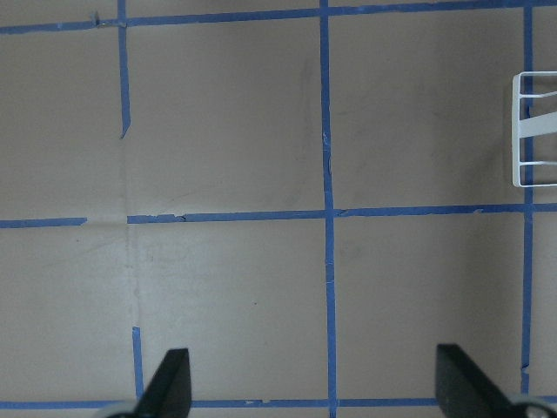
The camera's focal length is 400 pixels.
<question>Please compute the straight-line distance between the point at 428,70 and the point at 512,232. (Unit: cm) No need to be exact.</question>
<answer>22 cm</answer>
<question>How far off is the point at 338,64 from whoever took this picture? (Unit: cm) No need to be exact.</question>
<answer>48 cm</answer>
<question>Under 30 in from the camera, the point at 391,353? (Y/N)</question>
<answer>Y</answer>
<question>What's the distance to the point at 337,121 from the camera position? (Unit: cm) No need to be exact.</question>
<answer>49 cm</answer>
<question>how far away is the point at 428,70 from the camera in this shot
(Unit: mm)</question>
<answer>479 mm</answer>
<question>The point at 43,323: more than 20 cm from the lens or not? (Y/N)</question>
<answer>Y</answer>
